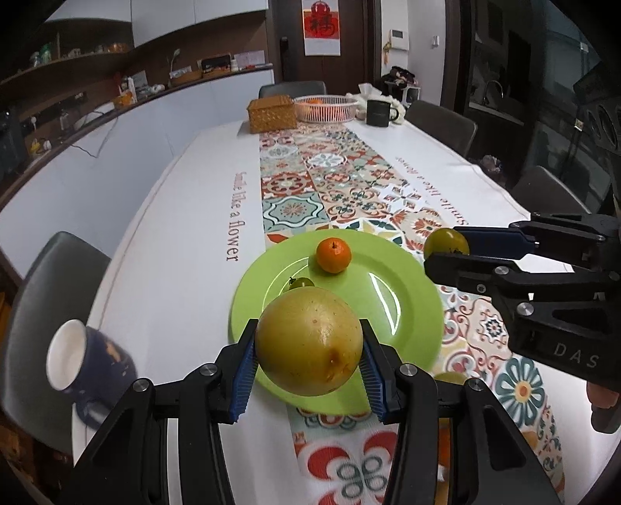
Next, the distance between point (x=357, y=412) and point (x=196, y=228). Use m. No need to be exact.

0.4

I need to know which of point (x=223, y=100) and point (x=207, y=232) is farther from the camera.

point (x=223, y=100)

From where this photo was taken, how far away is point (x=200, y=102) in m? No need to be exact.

1.3

